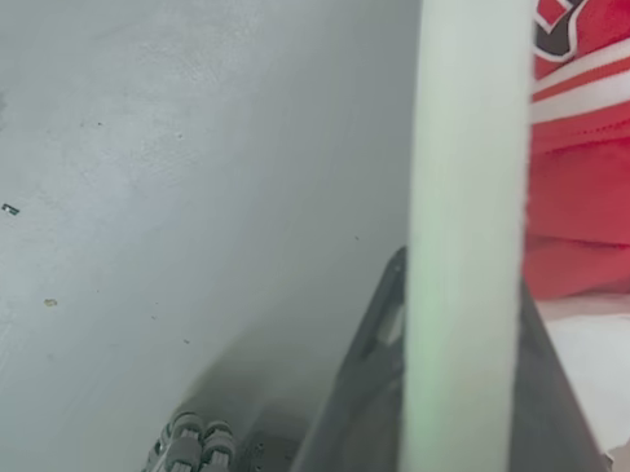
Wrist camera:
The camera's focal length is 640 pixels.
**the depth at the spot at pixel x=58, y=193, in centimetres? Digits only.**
39.3

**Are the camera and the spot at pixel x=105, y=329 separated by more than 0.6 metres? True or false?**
False.

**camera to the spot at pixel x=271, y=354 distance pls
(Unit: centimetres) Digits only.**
41.3

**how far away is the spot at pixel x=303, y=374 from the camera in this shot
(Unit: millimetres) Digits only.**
414

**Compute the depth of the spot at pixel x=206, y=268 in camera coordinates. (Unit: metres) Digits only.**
0.402

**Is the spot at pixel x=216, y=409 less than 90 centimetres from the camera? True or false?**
True.

